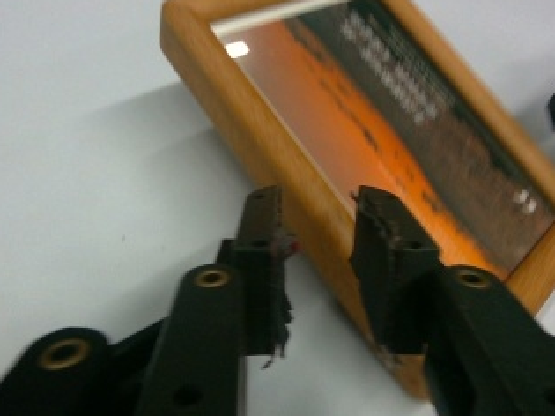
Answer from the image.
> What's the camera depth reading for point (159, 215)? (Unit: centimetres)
From where the picture was taken, point (159, 215) is about 15.8 centimeters away.
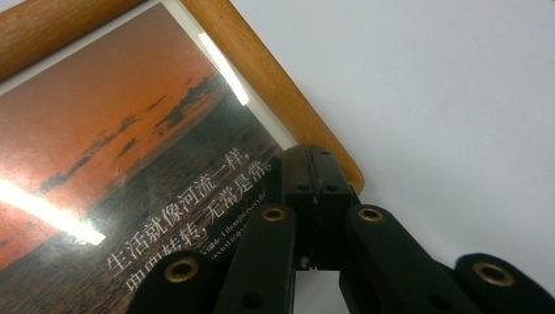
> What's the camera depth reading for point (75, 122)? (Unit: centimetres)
From where the picture was taken, point (75, 122) is about 9.4 centimeters away.
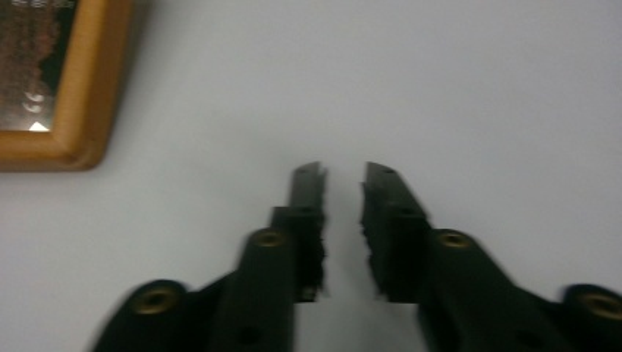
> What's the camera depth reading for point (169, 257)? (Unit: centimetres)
From where the picture was taken, point (169, 257) is about 13.4 centimeters away.
